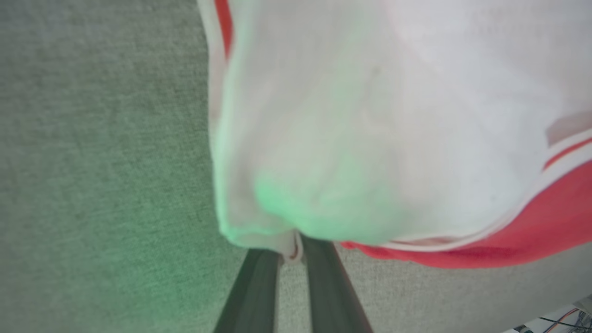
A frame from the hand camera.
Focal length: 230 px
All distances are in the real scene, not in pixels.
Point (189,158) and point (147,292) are 5.7 centimeters apart.
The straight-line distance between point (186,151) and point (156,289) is 5.6 centimeters.
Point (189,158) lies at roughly 7.1 centimeters from the camera.
